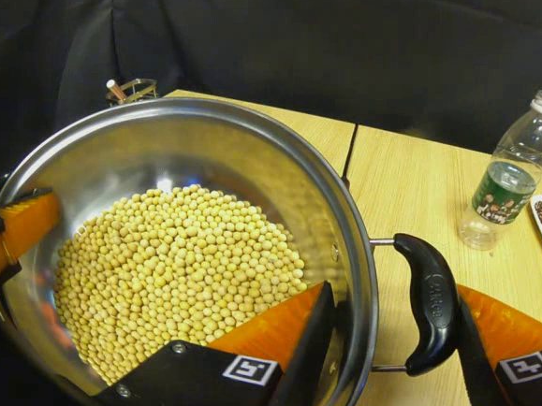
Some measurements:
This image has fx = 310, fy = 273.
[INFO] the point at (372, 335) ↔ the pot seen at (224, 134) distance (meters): 0.177
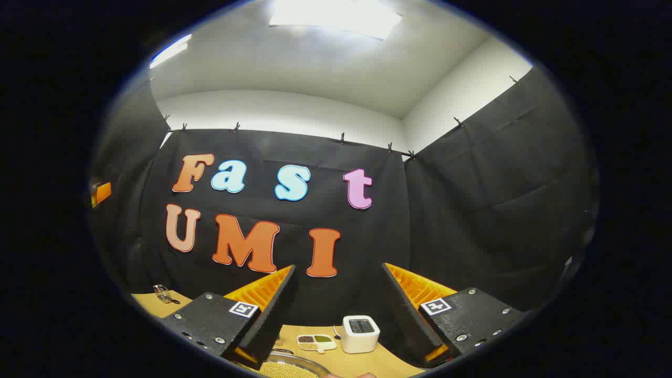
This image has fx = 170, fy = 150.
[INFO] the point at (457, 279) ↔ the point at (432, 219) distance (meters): 0.479
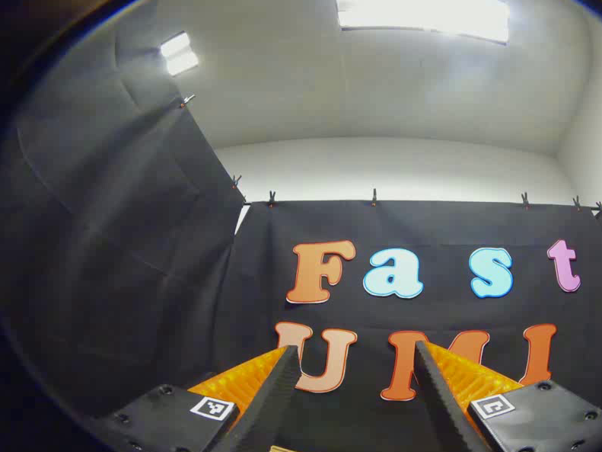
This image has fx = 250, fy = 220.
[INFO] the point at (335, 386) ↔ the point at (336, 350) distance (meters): 0.138
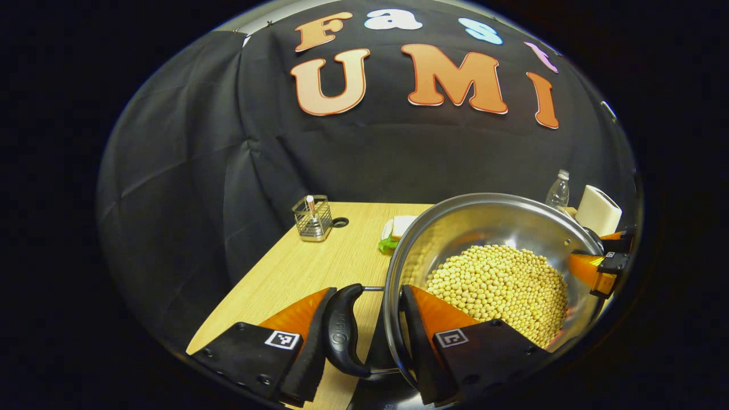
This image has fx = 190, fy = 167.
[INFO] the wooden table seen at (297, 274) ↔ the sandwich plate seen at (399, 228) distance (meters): 0.258
